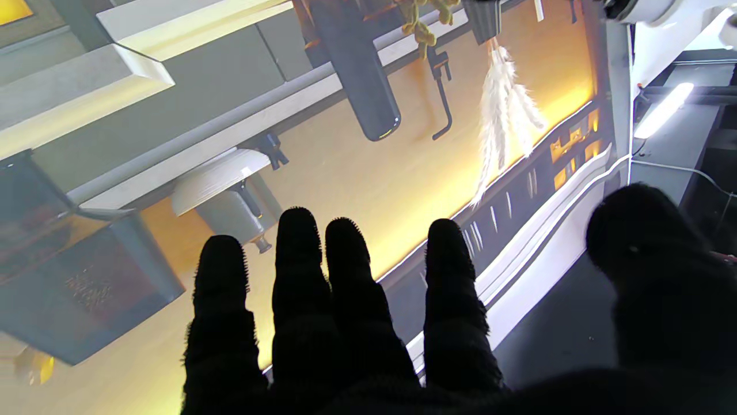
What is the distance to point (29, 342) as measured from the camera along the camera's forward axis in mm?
392

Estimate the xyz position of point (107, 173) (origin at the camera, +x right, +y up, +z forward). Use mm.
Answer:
(-330, 42, 396)

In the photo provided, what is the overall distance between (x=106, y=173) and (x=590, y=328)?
2.551 meters

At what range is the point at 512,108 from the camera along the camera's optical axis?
75.7 cm

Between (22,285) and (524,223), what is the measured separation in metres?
1.012

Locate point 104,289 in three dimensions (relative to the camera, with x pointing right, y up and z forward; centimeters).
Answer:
(-35.5, -11.0, 42.0)

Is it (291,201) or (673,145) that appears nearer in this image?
(291,201)

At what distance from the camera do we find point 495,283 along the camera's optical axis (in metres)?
0.878

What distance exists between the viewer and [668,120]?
3.304m

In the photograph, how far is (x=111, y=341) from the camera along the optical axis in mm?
437

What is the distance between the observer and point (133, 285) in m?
0.435

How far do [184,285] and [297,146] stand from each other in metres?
0.271

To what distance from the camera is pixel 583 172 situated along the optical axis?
100.4 cm

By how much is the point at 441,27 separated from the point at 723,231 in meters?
3.903

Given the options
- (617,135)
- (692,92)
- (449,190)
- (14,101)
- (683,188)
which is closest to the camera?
(14,101)

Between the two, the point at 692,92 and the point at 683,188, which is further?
the point at 692,92

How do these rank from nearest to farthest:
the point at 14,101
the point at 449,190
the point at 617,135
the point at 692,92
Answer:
the point at 14,101, the point at 449,190, the point at 617,135, the point at 692,92

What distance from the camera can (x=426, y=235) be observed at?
27.43 inches

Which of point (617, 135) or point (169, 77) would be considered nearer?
point (169, 77)

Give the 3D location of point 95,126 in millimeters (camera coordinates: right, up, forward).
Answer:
(-332, 98, 380)

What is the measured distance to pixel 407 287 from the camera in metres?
0.704

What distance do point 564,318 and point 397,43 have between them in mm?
2243

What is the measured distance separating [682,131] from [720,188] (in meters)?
0.670
